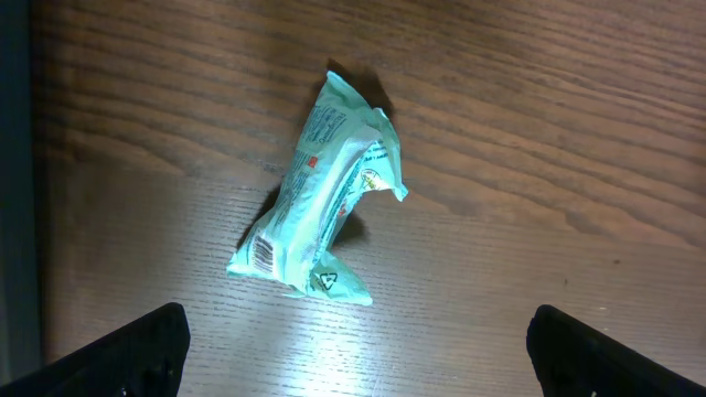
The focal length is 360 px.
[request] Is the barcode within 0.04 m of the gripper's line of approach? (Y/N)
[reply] N
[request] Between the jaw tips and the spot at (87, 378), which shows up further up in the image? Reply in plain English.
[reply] The jaw tips are further up in the image.
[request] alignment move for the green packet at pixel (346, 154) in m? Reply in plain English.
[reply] Correction is 0.004 m left and 0.017 m up.
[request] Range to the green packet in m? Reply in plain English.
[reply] 0.168 m or so.
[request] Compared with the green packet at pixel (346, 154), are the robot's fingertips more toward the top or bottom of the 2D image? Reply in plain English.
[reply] The robot's fingertips are nearer the bottom of the 2D image than the green packet at pixel (346, 154).
